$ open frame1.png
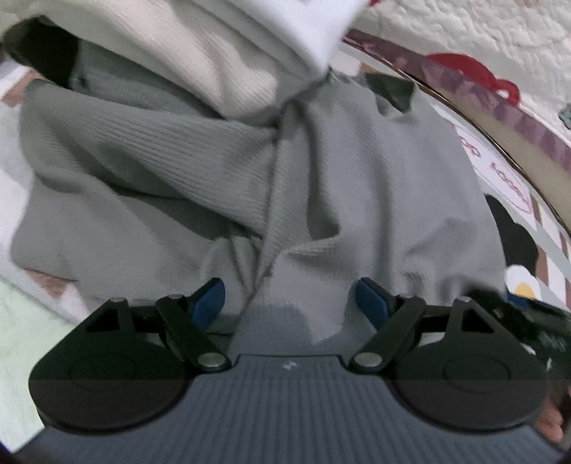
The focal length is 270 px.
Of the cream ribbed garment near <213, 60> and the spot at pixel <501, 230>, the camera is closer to the cream ribbed garment near <213, 60>.
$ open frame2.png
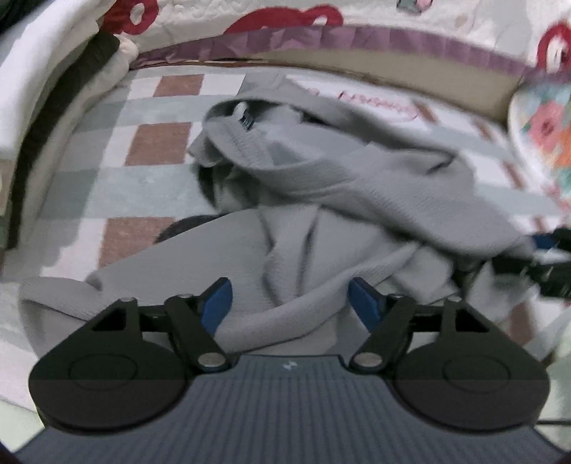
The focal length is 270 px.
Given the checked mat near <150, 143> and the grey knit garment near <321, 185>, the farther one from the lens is the checked mat.
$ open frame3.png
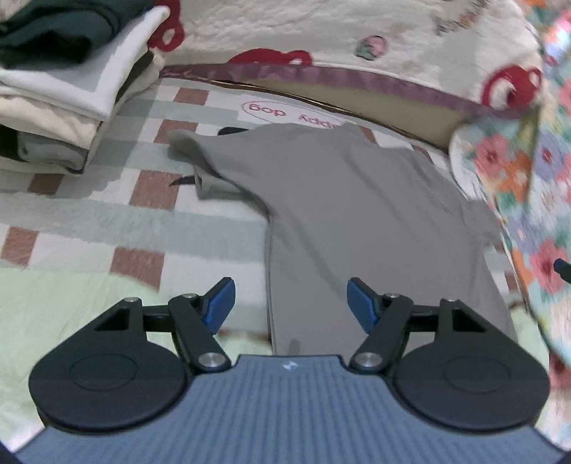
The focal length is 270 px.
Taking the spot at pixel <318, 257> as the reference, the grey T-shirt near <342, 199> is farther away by 7.5 centimetres.
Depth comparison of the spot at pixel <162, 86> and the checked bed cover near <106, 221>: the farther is the spot at pixel <162, 86>.
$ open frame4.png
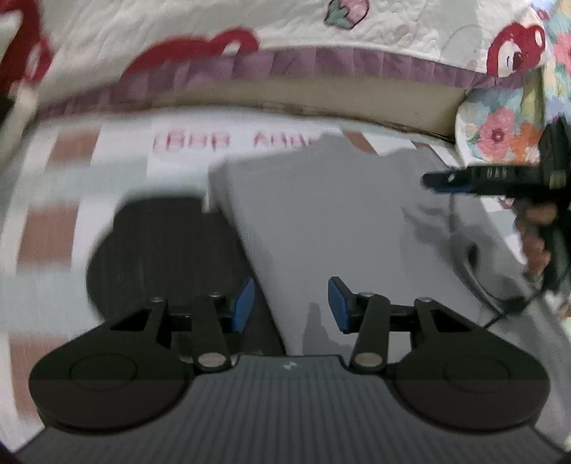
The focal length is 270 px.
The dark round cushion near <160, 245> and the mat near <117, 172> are 11.2 centimetres apart.
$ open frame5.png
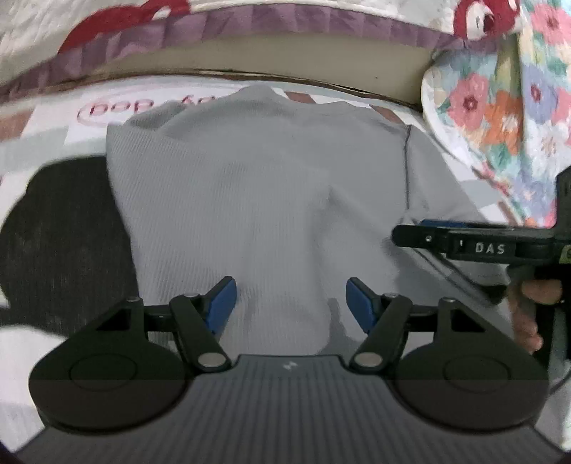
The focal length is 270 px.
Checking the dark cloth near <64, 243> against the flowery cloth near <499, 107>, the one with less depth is the dark cloth.
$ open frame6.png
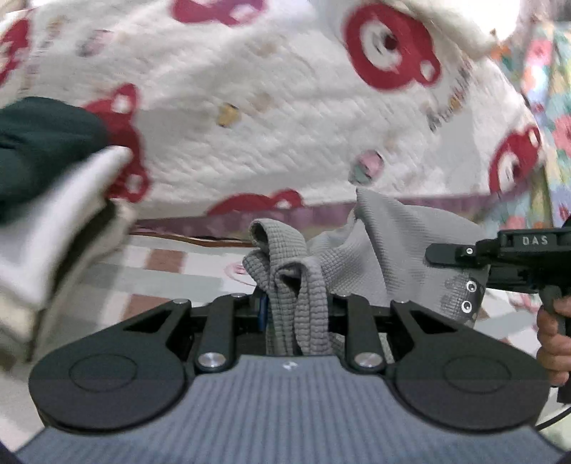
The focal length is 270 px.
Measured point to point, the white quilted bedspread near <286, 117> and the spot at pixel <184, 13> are 30.1 centimetres apart.
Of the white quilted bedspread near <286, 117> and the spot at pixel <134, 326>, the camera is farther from the white quilted bedspread near <286, 117>.
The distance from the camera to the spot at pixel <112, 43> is 34.7 centimetres.
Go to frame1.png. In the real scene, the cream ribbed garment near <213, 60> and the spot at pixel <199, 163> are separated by 6.0 centimetres, point to point.
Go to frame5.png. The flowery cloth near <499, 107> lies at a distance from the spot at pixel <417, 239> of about 64.7 centimetres.
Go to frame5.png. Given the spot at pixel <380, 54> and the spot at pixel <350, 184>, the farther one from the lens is the spot at pixel <380, 54>.
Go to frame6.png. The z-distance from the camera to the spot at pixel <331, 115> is 46.9 centimetres.
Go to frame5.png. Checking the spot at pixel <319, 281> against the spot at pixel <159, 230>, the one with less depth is the spot at pixel <159, 230>.
